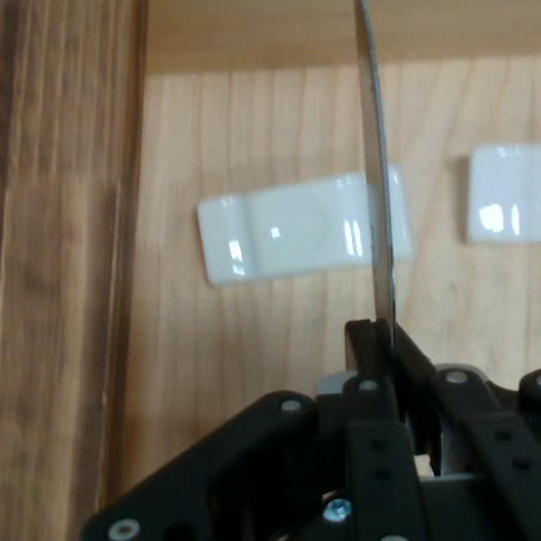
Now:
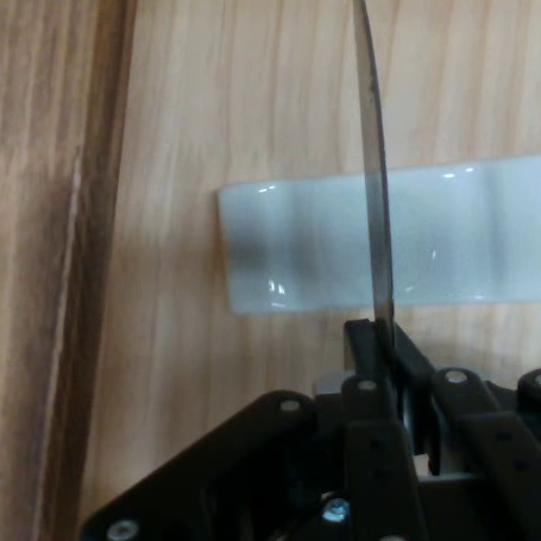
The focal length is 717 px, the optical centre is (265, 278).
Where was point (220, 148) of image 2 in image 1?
[196, 180]
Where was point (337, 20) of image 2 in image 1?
[267, 94]
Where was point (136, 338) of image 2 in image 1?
[147, 309]
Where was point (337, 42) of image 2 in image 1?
[268, 107]
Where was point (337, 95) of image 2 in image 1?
[270, 141]
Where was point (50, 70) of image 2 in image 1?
[101, 132]
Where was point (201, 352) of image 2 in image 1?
[191, 314]
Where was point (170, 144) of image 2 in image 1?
[163, 180]
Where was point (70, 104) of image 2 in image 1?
[113, 149]
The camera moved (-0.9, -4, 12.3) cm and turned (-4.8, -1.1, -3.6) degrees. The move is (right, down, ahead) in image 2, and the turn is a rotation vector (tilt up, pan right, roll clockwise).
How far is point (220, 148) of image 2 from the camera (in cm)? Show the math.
Match in image 1: (196, 180)
Lens distortion: small
Corrected for the turn = (196, 180) rotated by (4.8, 1.1, 3.6) degrees = (217, 114)
Disparity in y = 114 - 148 = -34 px
Pixels from centre = 114 - 278 = -164 px
Depth = (focal length × move down - pixels from centre × move ahead) / disparity = (717 × (-4) - (-164) × 12.3) / (-34) = (-2868 - (-2017.2)) / (-34) = -850.8 / (-34) = 25.0 cm
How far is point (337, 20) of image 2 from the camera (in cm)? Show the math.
Match in image 1: (267, 94)
Lens distortion: small
Corrected for the turn = (267, 94) rotated by (4.8, 1.1, 3.6) degrees = (295, 29)
Disparity in x = 295 - 337 = -42 px
Pixels from centre = 295 - 265 = 30 px
Depth = (focal length × move right - pixels from centre × move ahead) / disparity = (717 × (-0.9) - 30 × 12.3) / (-42) = (-645.3 - 369) / (-42) = -1014.3 / (-42) = 24.1 cm
